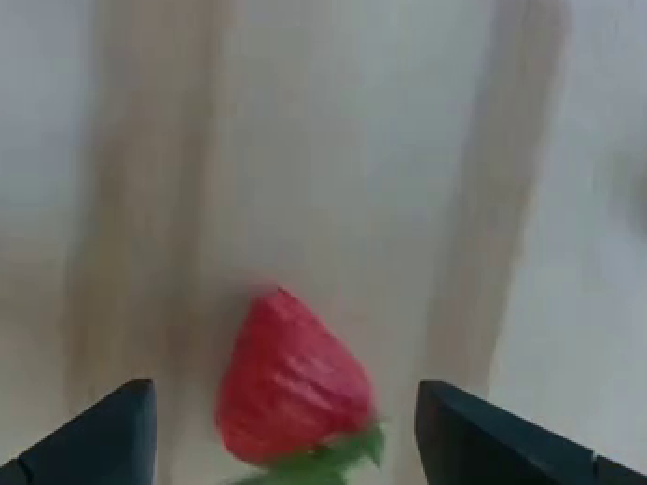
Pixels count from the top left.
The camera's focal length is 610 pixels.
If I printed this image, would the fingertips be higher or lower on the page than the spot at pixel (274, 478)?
higher
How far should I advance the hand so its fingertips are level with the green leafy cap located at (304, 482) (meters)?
approx. 0.011 m
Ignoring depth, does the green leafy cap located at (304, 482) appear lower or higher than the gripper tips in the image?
lower
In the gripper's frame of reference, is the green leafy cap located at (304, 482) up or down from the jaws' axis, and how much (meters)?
0.025 m down
